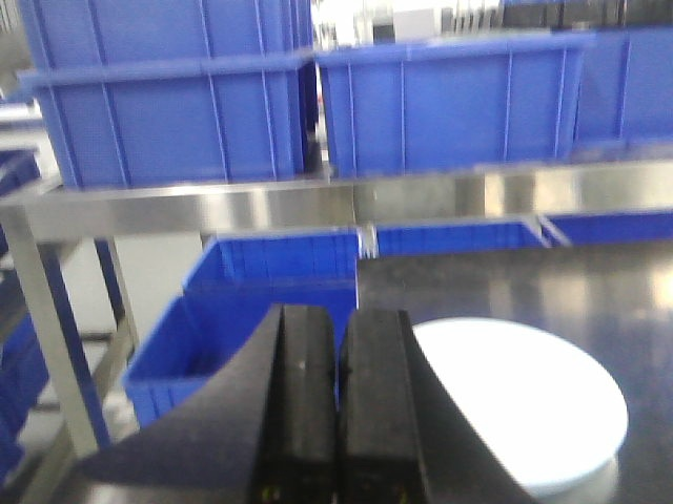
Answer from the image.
(1) Quick one: depth of the point at (155, 446)? Reply in plain English.
Solution: The camera is separated from the point at (155, 446) by 6.5 cm.
(2) Give an estimate of the distance between the point at (22, 360) and the point at (58, 158). Reply in plain English.
Solution: Between the point at (22, 360) and the point at (58, 158), the distance is 97.1 cm.
(3) The point at (236, 321) — depth? Reply in plain English.
Solution: Relative to the camera, the point at (236, 321) sits at a depth of 122.4 cm.
